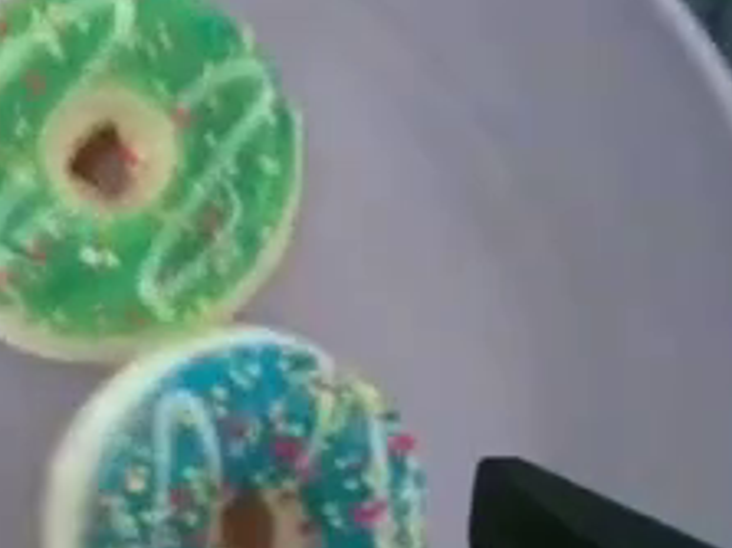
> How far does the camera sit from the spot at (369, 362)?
142mm
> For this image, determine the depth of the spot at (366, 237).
142mm
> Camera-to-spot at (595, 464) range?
143mm
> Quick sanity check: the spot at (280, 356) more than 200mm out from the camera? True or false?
False
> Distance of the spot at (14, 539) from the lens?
132mm
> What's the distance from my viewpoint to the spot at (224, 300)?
126mm
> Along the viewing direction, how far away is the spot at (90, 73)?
122mm
